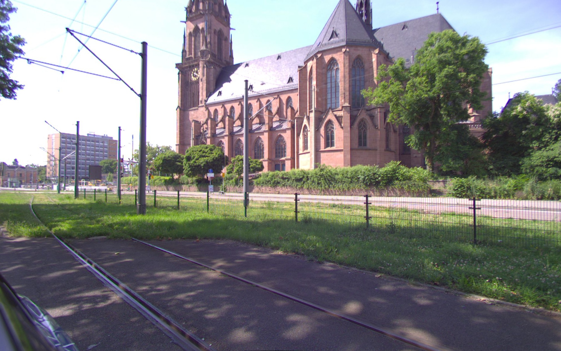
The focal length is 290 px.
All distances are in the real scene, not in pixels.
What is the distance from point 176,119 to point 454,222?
76150mm

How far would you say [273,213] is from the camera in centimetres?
1449

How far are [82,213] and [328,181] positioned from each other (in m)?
25.2

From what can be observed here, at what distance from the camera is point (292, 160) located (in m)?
55.3

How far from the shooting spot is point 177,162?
57412mm

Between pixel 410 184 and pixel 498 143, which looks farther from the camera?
pixel 498 143

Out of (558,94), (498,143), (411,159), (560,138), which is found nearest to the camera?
(560,138)

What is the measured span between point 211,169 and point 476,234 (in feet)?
141

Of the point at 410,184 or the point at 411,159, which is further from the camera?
the point at 411,159

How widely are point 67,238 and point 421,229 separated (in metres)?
10.1

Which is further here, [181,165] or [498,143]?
[181,165]

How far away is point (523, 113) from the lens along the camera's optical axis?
85.9 feet

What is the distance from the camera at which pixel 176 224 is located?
9721mm

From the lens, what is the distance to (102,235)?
27.1 feet

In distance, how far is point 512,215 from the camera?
47.6ft

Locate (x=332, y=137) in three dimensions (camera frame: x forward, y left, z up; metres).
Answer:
(41.26, -8.00, 5.08)

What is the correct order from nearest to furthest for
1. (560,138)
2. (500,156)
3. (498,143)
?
1. (560,138)
2. (500,156)
3. (498,143)

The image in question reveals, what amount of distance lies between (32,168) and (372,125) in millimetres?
71389

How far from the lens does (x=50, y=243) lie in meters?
7.34

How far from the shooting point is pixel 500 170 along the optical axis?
2935 centimetres

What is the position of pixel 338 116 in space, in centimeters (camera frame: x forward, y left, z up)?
(4102, -874, 797)

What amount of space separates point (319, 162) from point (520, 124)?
2218 cm

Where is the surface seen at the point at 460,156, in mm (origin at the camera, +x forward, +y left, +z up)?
(30581, -19308, 1817)
